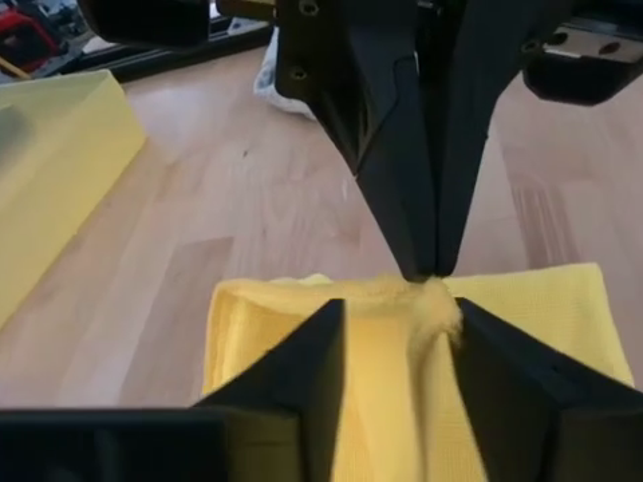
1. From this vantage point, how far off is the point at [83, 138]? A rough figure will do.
~38cm
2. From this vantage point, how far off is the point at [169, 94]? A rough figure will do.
~50cm
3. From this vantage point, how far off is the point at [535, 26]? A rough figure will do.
~11cm
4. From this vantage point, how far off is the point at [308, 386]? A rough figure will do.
~6cm
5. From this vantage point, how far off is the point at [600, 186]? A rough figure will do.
~24cm
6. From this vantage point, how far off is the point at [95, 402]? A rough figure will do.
~26cm
